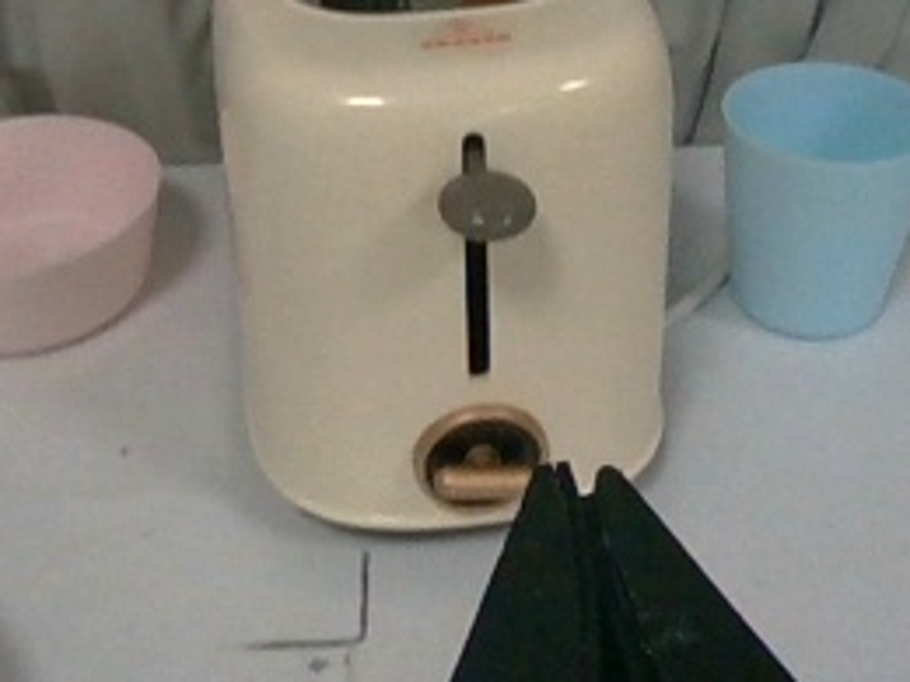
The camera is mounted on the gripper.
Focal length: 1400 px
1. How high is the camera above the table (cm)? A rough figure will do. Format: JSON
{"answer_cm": 32}
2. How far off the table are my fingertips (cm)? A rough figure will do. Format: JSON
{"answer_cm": 25}
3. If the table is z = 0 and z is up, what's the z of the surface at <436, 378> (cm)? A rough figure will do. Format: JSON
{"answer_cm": 8}
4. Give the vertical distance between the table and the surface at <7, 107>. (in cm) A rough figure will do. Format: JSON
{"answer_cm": 5}
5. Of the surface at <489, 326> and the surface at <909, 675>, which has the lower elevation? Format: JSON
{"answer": "surface at <909, 675>"}
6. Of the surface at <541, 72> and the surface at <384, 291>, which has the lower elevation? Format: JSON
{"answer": "surface at <384, 291>"}
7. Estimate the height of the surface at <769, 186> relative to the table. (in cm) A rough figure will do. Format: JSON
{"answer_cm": 7}
